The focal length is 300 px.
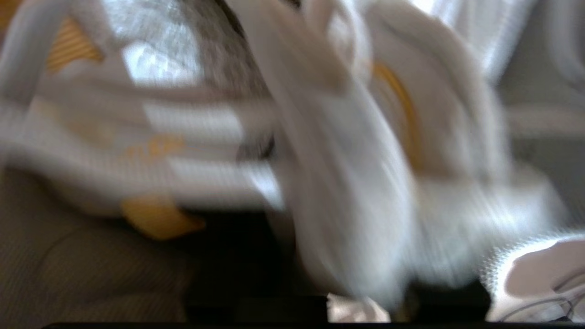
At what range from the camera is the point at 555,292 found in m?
0.685

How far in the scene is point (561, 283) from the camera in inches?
26.24
